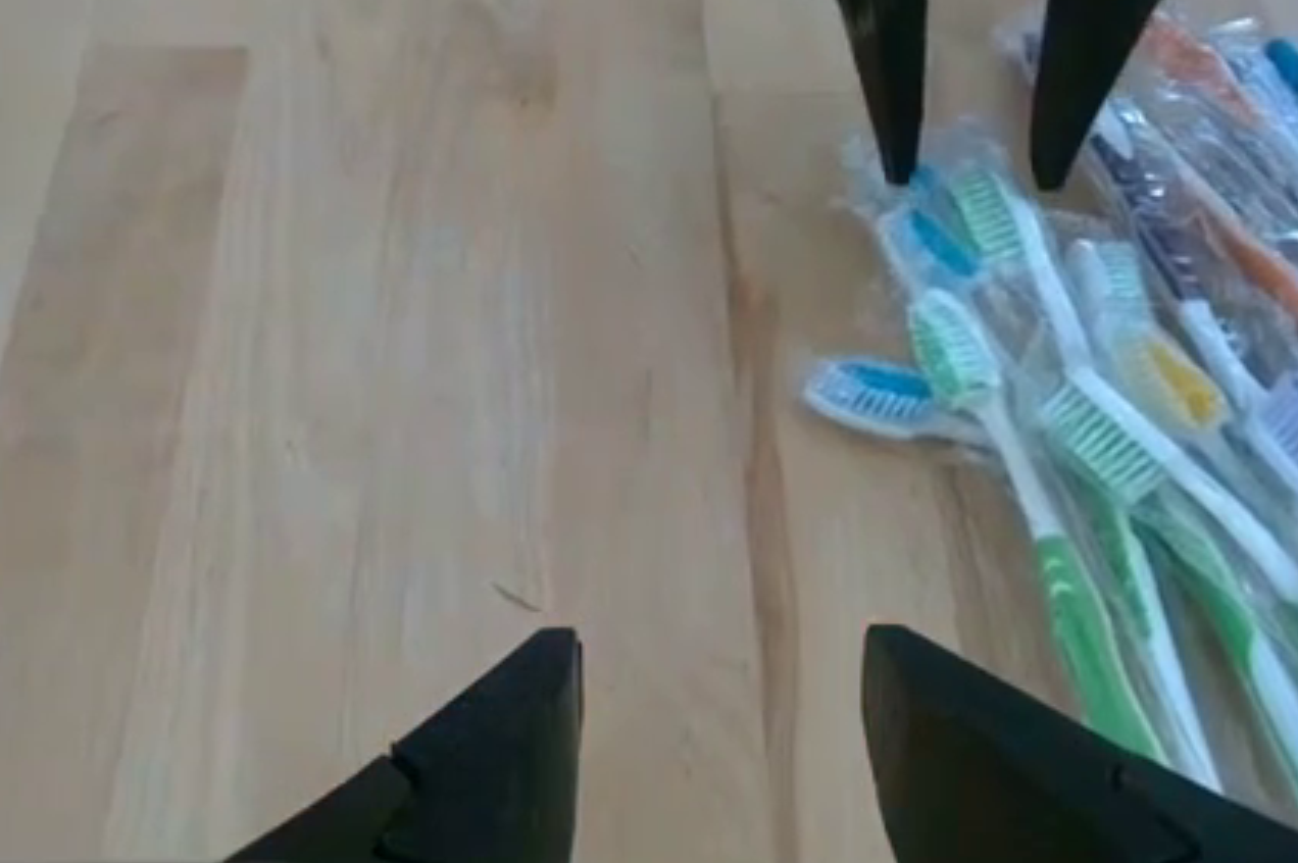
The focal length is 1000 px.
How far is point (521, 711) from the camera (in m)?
0.083
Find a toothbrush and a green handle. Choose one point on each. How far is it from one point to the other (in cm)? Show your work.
Toothbrush: at (870, 396), depth: about 23.9 cm
Green handle: at (1082, 619), depth: about 21.8 cm
Offset in the image plane: about 6.6 cm
Depth offset = 23.9 - 21.8 = 2.1 cm
Distance = sqrt(offset in the image plane^2 + depth offset^2) = sqrt(6.6^2 + 2.1^2) = 6.9 cm
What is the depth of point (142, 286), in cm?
26.1
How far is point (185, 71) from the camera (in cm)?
29.4
